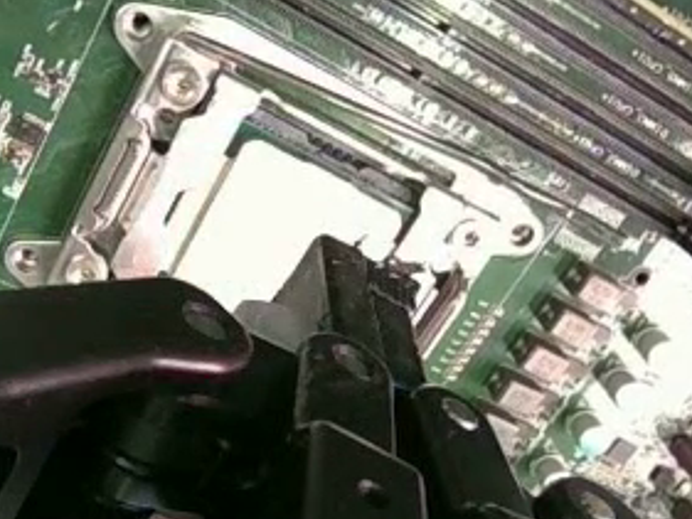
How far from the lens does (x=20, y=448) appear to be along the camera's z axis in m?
0.090

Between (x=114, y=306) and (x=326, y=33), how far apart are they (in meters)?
0.107

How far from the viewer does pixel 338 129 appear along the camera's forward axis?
0.667 feet

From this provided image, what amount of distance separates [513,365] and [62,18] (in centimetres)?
12.7

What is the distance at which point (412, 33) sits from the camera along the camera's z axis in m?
0.199

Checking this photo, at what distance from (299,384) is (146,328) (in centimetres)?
2.2

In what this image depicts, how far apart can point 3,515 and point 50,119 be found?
4.82 inches

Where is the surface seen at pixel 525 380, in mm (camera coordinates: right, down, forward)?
(42, 29, 233)

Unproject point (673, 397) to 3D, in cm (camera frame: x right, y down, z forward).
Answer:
(8.1, 3.5, 24.7)

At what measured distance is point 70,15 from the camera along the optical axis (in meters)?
0.191

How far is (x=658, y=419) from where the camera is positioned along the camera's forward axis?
0.249m

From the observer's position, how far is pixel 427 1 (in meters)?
0.197

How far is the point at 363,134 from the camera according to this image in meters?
0.207

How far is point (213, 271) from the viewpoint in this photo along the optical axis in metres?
0.208

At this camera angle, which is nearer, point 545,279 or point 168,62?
point 168,62

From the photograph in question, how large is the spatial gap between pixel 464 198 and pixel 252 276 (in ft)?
0.158

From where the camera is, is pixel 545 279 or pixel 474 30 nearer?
pixel 474 30

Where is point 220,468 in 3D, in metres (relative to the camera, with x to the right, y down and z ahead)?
(-0.015, 0.024, 0.112)

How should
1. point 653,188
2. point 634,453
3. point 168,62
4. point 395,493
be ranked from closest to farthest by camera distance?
point 395,493 → point 168,62 → point 653,188 → point 634,453

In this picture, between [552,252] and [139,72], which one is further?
[552,252]

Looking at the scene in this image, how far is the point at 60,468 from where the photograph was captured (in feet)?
0.332

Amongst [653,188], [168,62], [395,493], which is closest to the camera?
[395,493]

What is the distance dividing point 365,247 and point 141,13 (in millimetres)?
66
